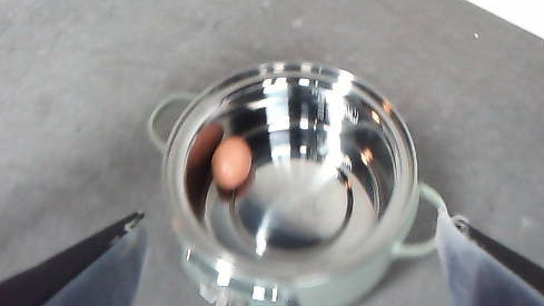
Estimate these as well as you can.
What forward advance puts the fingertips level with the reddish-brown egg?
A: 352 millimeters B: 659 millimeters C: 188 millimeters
A
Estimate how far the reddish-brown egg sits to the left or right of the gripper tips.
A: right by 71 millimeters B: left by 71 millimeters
B
